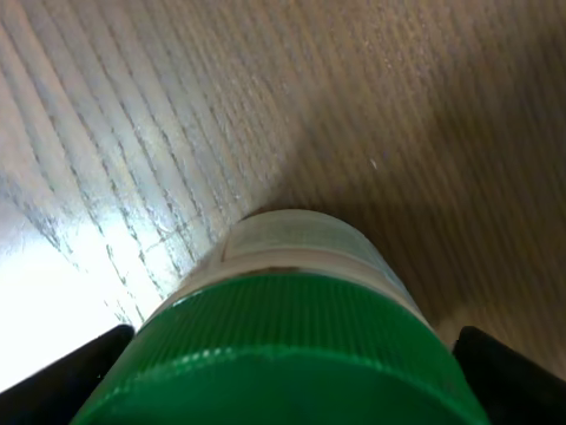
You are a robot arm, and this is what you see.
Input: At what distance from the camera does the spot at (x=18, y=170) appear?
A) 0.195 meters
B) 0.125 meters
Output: B)
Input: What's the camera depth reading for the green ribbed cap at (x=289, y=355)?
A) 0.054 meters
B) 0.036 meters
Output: A)
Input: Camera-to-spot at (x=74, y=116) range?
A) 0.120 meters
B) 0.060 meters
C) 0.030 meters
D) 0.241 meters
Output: A)
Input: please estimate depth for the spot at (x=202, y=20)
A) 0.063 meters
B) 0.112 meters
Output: B)
